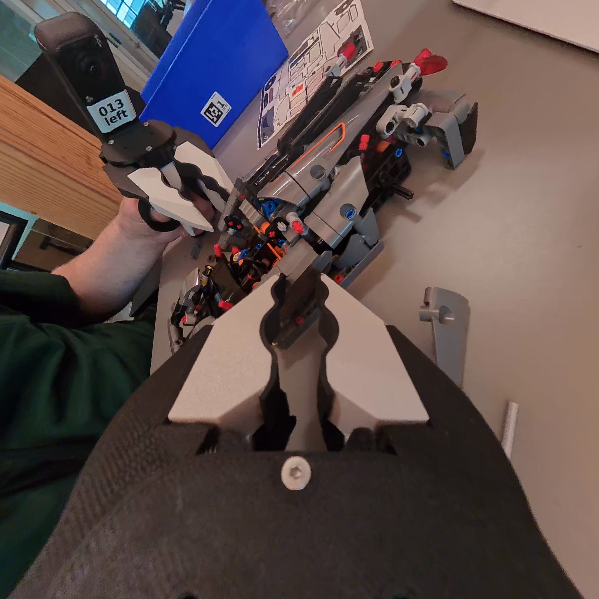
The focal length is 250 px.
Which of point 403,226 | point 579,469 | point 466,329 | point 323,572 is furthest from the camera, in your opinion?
point 403,226

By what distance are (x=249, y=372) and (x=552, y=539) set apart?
0.118m

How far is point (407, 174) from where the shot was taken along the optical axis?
0.167 meters

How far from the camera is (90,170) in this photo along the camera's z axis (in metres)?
0.561

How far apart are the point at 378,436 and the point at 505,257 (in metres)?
0.113

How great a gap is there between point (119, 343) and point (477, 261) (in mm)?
389

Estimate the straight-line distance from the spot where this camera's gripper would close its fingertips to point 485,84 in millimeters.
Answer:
166

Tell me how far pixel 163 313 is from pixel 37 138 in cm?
50.0

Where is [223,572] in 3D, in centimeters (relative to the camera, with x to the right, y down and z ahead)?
(-1.1, 4.1, 3.8)

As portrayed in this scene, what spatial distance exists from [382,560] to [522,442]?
95 millimetres

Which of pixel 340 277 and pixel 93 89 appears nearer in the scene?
pixel 340 277

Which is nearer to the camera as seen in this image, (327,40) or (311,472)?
(311,472)

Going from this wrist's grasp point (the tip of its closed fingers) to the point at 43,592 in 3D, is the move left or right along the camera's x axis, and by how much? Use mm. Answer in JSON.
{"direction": "left", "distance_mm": 40}

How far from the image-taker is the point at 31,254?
2212mm

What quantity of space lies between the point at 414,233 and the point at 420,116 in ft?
0.194

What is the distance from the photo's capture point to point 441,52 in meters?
0.187

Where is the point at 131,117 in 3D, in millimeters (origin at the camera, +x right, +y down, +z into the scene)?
(-172, -186, 256)

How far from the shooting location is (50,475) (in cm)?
21.9

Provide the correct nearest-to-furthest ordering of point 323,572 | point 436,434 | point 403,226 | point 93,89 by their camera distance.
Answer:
point 323,572 < point 436,434 < point 403,226 < point 93,89

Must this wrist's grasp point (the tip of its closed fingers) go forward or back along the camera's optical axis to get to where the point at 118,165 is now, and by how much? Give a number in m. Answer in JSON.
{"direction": "forward", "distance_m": 0.089}

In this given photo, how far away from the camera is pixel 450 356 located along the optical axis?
0.112 meters

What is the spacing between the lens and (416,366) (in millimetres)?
78

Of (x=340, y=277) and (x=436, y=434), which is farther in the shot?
(x=340, y=277)

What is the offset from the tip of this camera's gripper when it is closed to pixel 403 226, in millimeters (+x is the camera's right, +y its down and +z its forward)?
(66, -32, 8)

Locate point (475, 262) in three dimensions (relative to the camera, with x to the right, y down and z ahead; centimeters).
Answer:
(9.0, -1.9, 12.8)

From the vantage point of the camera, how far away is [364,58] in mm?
245

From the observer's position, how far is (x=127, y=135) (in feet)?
0.837
